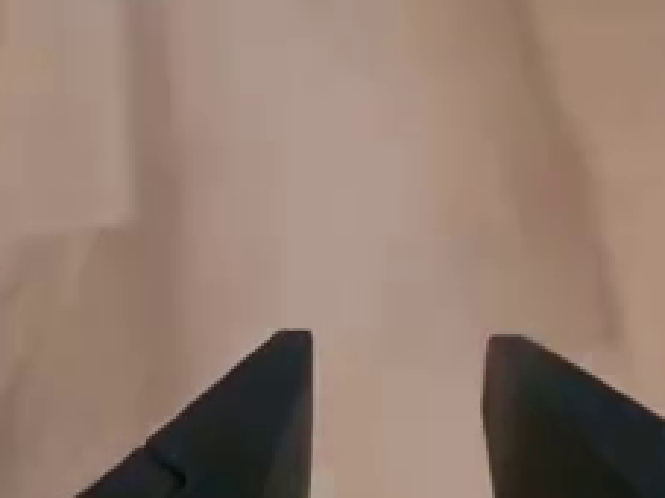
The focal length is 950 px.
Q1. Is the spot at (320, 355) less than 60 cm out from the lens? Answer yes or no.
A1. yes

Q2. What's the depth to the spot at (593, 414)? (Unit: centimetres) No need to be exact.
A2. Its depth is about 8 cm.

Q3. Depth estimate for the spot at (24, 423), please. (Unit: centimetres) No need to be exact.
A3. The spot at (24, 423) sits about 27 cm away.

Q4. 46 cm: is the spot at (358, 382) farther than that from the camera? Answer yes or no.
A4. no

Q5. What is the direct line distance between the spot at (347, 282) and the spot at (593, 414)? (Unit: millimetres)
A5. Estimated: 201 mm.

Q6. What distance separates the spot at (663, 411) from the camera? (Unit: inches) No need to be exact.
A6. That's 10 in.

